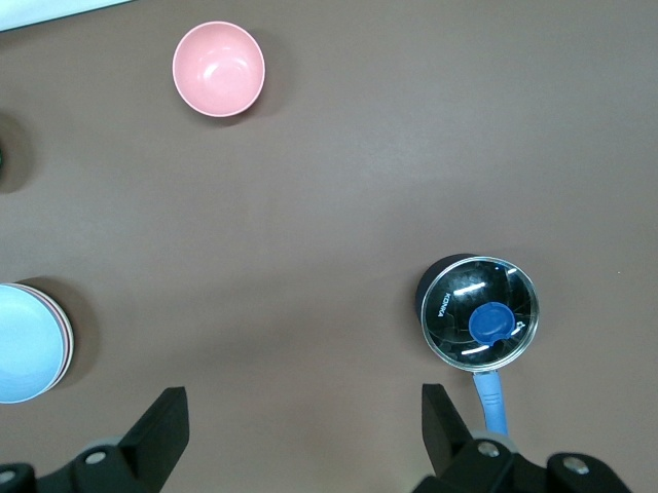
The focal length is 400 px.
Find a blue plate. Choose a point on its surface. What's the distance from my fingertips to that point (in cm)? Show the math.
Where the fingertips would meet: pixel (305, 392), depth ≈ 16.4 cm
Blue plate: pixel (23, 344), depth ≈ 65.8 cm
Forward = object depth − fingertip depth = 65.8 − 16.4 = 49.4 cm
Right of the fingertips ≈ -50.5 cm
Down from the fingertips ≈ 10.2 cm
Straight-line distance = √(forward² + right² + down²) = √(49.4² + (-50.5)² + 10.2²) = 71.4 cm
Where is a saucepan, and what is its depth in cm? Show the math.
Pixel: (478, 313)
Edge pixels: (420, 323), (522, 352)
Size in the image = √((522 − 420)² + (352 − 323)²) = 106 px
Actual size ≈ 15.7 cm
Depth = focal length × actual size / size in the image = 400 × 15.7 / 106 = 59.2 cm
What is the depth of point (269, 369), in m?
0.678
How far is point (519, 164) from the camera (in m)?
0.628
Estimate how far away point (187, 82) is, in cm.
61.0
